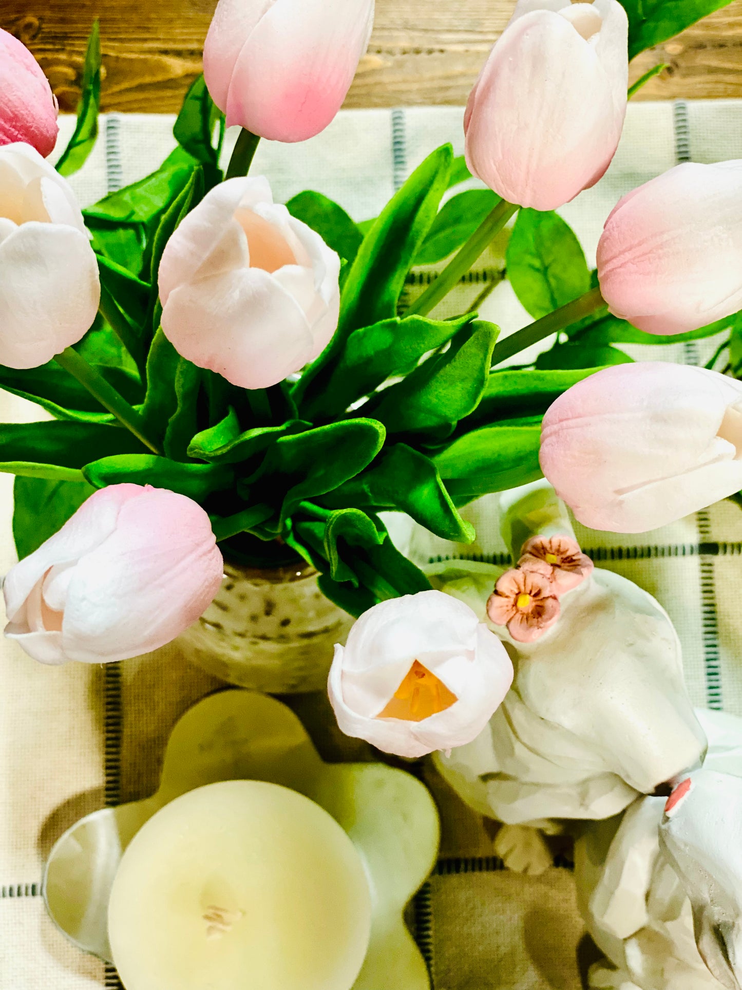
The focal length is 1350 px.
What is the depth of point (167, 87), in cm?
66.1
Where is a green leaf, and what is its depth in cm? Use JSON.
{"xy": [385, 259], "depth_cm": 40.6}
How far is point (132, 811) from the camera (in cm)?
58.1
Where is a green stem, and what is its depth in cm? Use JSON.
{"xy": [463, 258], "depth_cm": 39.8}
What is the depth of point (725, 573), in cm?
61.6
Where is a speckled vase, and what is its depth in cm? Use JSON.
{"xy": [267, 631], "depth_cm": 49.7}
